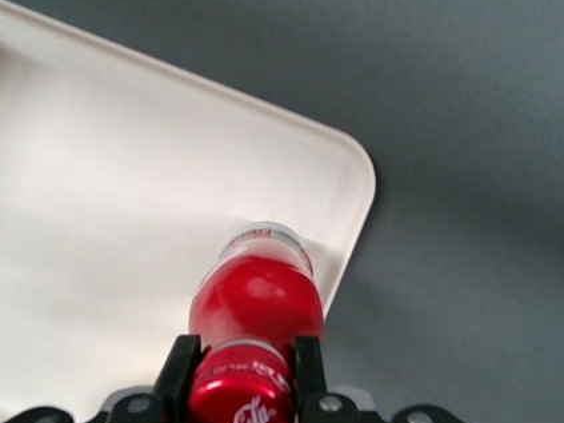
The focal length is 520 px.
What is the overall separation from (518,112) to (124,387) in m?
0.321

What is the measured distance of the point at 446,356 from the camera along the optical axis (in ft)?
1.126

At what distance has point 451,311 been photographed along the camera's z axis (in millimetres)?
342

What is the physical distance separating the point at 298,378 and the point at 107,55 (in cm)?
29.7

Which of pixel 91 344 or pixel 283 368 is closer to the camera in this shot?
pixel 283 368

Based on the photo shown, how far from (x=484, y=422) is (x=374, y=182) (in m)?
0.173

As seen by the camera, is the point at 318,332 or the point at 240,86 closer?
the point at 318,332

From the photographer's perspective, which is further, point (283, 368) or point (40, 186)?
point (40, 186)

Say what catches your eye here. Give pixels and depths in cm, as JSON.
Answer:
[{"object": "tray", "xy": [94, 214], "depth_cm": 35.1}, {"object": "bottle", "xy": [255, 294], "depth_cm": 17.3}, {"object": "red cap", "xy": [240, 418], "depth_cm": 12.2}]

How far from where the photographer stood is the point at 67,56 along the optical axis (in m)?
0.350

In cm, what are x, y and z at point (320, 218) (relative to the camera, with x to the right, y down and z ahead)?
(2.5, 0.4, 34.3)

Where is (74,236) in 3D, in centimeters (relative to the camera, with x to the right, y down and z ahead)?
(-14.3, 1.7, 35.2)

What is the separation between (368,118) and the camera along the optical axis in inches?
13.48

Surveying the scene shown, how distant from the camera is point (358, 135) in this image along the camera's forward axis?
34.3cm

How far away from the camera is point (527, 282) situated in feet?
1.116

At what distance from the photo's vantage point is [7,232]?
35.4 centimetres

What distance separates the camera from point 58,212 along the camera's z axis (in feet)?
1.155

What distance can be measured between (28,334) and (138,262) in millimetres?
92
